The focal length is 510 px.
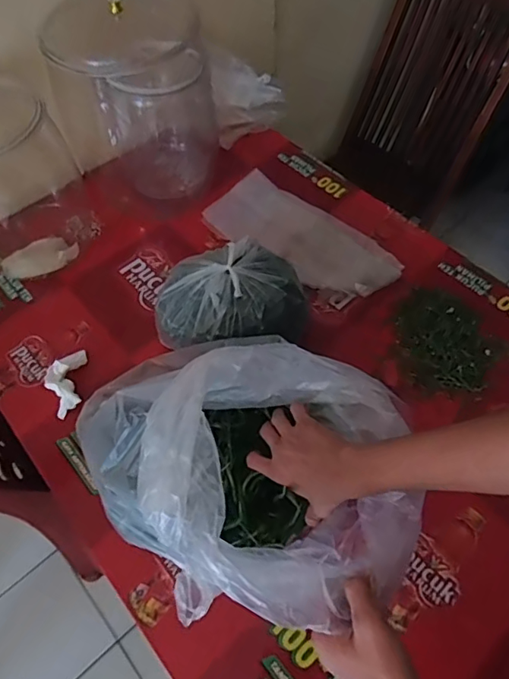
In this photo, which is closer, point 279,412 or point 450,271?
point 279,412

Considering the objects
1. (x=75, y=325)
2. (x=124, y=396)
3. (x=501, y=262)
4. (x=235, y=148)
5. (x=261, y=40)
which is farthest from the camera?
(x=501, y=262)

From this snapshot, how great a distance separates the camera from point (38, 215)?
1014 millimetres

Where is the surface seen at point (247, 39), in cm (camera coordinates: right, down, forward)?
(-1.8, -74.0, 125.5)

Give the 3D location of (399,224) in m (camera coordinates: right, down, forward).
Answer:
(0.285, -0.225, 1.005)

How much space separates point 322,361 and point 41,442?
19.23 inches

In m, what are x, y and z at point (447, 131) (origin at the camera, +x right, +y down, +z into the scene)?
(0.646, -0.697, 1.712)

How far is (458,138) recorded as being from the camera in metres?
1.720

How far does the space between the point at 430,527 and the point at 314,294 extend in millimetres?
424

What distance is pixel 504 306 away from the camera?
2.959 ft

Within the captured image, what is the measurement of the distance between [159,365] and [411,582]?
17.41 inches

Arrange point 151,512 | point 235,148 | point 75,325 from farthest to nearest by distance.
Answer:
point 235,148 → point 75,325 → point 151,512

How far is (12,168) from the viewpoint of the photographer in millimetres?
877

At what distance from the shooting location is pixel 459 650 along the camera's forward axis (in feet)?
2.100

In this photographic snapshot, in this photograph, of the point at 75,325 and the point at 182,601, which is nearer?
the point at 182,601

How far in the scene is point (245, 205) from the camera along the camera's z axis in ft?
3.551

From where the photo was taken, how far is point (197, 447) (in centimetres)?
47.7

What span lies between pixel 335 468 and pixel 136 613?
0.343m

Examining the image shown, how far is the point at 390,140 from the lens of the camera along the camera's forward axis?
5.492ft

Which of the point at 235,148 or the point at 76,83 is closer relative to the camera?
the point at 76,83

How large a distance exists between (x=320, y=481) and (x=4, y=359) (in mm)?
613

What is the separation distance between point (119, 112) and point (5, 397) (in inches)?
21.67

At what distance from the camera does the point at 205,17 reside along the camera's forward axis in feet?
3.895
